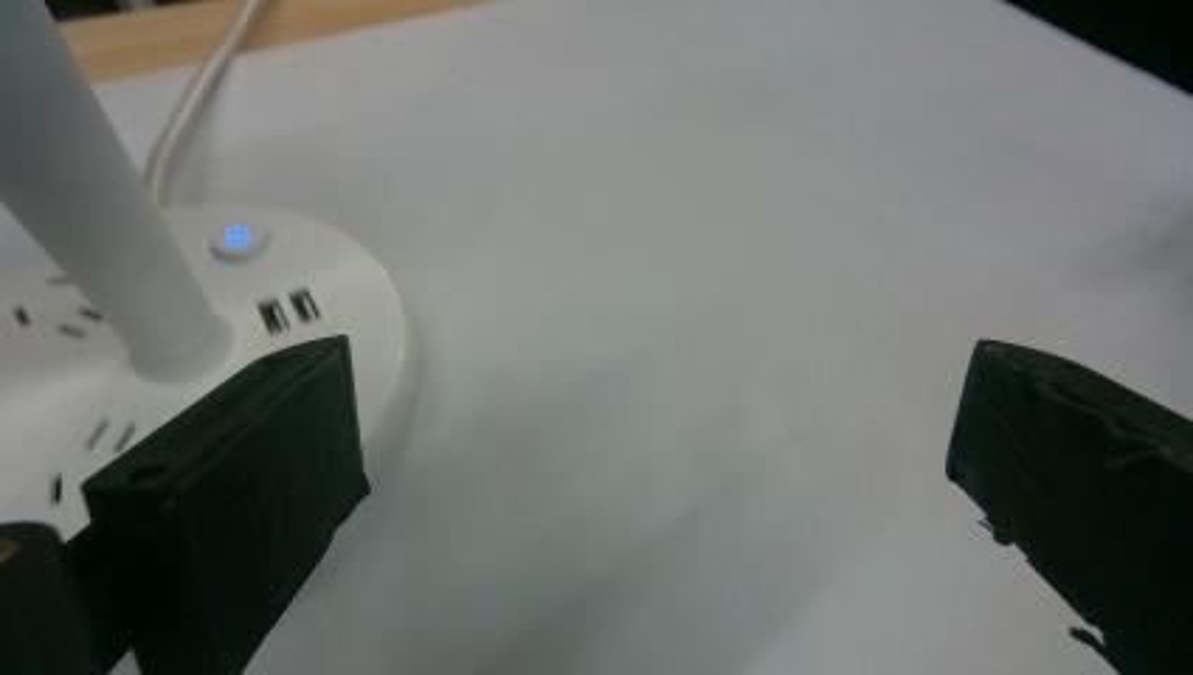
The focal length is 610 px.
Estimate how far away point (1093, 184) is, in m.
0.333
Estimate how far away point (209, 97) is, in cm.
27.0
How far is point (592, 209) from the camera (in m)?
0.262
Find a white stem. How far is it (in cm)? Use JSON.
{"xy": [102, 212], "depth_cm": 11.8}
